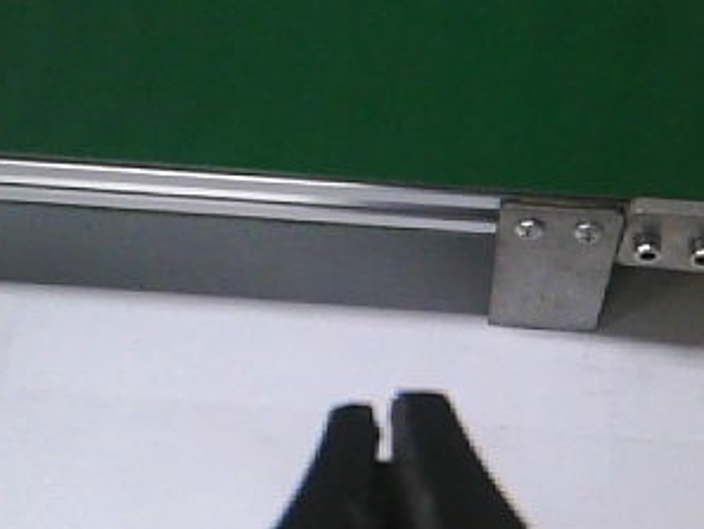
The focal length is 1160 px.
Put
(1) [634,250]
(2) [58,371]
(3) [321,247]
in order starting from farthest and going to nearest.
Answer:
(2) [58,371] → (3) [321,247] → (1) [634,250]

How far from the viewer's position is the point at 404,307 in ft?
1.209

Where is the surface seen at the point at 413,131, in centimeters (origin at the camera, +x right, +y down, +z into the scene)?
(1.7, -3.7, 31.9)

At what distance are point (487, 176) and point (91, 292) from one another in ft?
0.463

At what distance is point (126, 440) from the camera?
0.354 m

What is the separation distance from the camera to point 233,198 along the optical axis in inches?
12.60

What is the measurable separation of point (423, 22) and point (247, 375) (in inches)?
4.72

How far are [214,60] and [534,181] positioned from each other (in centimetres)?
9.9

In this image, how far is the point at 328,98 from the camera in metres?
0.326

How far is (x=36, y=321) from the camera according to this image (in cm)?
37.4

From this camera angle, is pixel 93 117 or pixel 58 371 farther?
pixel 58 371

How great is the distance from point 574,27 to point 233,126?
10.4 centimetres

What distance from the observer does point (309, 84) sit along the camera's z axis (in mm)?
329

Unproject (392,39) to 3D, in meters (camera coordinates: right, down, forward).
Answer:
(0.012, -0.066, 0.336)

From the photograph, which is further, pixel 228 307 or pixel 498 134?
pixel 228 307

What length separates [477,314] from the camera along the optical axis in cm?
36.8

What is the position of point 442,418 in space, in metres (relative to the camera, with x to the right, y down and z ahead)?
(0.008, 0.014, 0.109)

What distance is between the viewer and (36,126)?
0.324 m

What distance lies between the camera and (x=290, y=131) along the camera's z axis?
32.1cm

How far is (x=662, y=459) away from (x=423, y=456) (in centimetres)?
26.0

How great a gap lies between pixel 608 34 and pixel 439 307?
0.098 meters

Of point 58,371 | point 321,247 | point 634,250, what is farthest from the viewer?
point 58,371

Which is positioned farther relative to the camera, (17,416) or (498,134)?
(17,416)
